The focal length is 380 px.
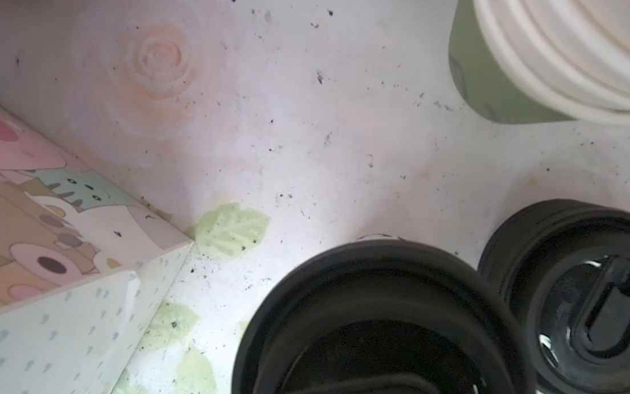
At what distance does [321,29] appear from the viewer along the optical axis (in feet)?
0.690

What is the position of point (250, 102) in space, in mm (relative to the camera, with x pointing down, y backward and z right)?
(-47, -219, -34)

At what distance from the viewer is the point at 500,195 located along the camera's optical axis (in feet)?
0.652

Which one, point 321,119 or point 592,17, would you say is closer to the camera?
point 592,17

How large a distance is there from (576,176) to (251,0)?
19.4 centimetres

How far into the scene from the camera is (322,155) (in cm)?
21.4

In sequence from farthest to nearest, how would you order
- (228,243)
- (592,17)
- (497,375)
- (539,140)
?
(228,243)
(539,140)
(497,375)
(592,17)

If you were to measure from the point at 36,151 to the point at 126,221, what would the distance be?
0.055 metres

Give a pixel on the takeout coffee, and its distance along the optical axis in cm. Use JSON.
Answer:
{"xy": [382, 392], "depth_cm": 9.0}

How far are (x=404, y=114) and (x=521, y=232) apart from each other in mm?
83

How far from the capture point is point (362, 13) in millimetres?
206

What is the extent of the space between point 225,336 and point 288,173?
0.324ft

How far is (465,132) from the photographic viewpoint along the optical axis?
20.0cm

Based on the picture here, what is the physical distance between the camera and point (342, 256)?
0.105 metres

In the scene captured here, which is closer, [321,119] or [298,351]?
[298,351]

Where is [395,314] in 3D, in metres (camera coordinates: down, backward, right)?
(0.027, -0.091, 0.020)

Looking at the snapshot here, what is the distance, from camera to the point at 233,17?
218 millimetres

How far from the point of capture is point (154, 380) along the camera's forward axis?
0.240 metres
